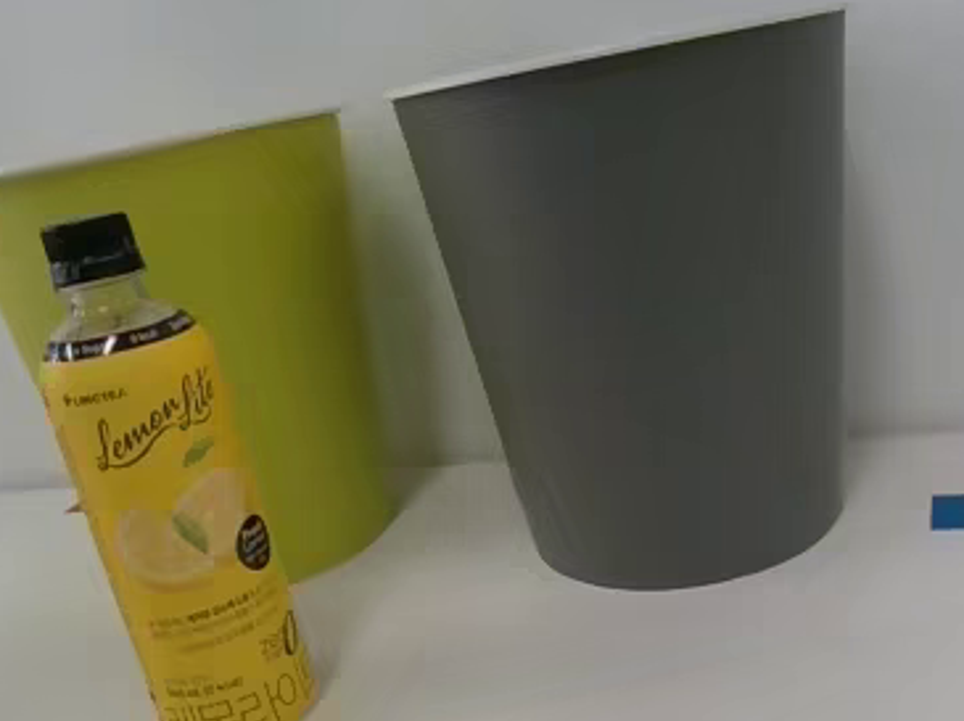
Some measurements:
Query: If the gripper is at the image centre, which way, left or right, must it move in the image to reach the bottle @ x=141, y=410?
Result: Left.
Query: For the shortest reach from an image edge to the bottle @ x=141, y=410, should the arm enter from the left or right edge?
Result: Left.
Query: If this image were split down the middle into two tiles, which tile would hold the part of the gray bin @ x=651, y=299, left or right?
Result: Right.
